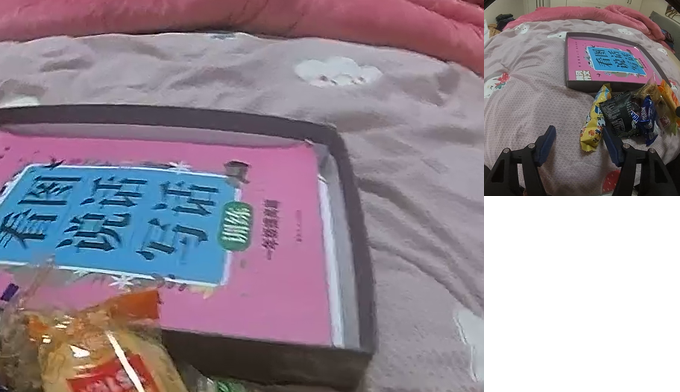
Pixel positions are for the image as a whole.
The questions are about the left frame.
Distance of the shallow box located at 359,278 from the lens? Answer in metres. 0.234
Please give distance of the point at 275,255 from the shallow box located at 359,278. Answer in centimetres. 5.6
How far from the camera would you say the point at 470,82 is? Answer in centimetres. 55.6
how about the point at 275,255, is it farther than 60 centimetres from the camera nope
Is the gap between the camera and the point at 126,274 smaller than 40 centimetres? yep
